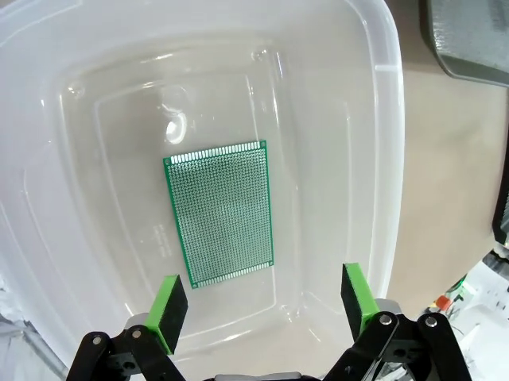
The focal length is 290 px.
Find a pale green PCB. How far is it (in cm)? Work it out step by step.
Position in the image: (219, 194)
Edges: (176, 223), (269, 205)
Span in pixels = sqrt((269 - 176)^2 + (223 - 205)^2) = 95 px
Real span: about 7.9 cm
Distance = focal length * real span / span in pixels = 290 * 7.9 / 95 = 24.1 cm
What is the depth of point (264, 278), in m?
0.274
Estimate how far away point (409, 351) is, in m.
0.082
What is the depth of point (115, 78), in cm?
16.7
